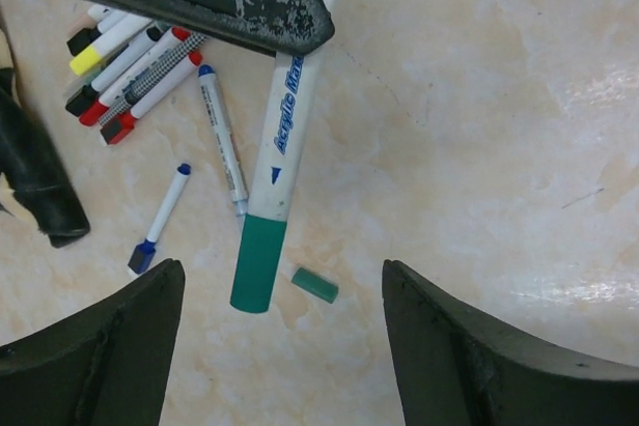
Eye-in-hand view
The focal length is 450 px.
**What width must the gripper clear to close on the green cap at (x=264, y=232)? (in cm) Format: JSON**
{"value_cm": 1.2}

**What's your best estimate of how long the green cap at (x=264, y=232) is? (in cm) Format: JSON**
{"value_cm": 2.9}

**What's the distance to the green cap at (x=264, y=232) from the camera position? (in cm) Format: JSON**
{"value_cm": 13.1}

